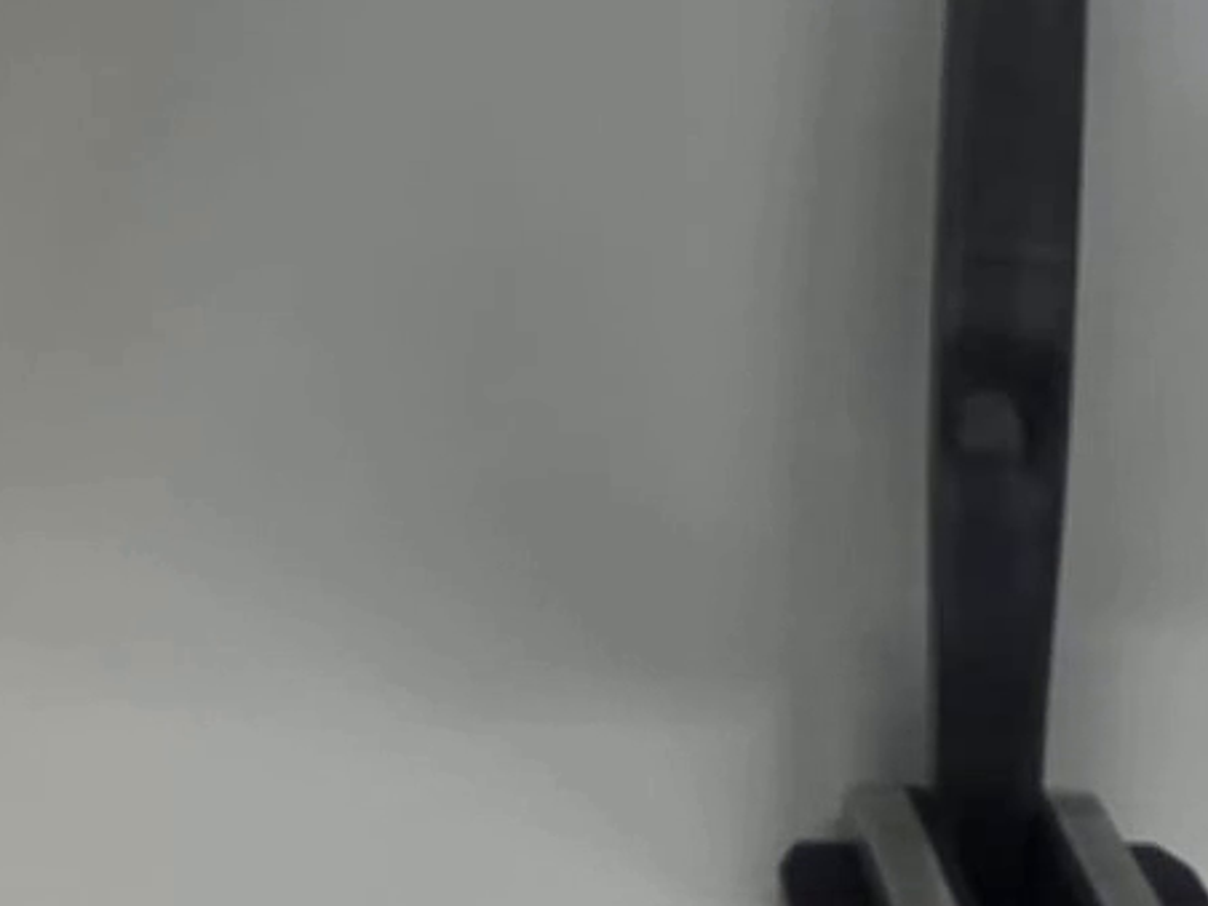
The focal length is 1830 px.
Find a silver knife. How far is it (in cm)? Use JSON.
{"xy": [1016, 134], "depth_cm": 14.9}
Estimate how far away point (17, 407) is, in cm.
15.1
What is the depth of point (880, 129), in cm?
15.7
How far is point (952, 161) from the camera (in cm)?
15.1
